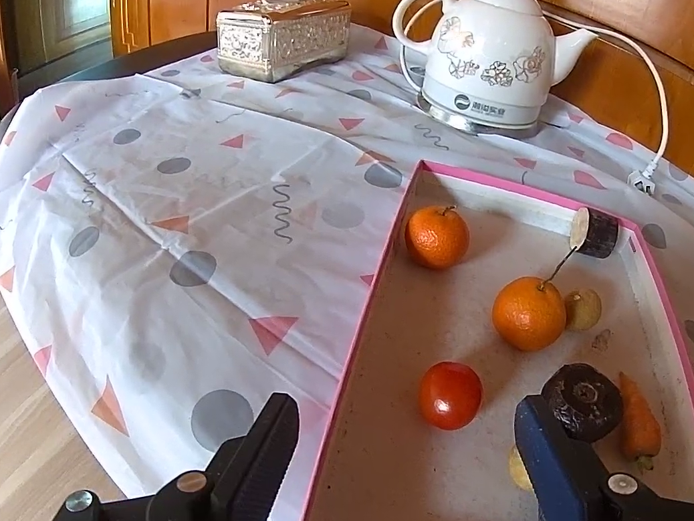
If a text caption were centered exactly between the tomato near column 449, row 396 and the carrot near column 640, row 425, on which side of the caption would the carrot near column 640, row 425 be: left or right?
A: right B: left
A
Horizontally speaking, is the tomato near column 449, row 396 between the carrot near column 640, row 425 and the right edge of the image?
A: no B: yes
A
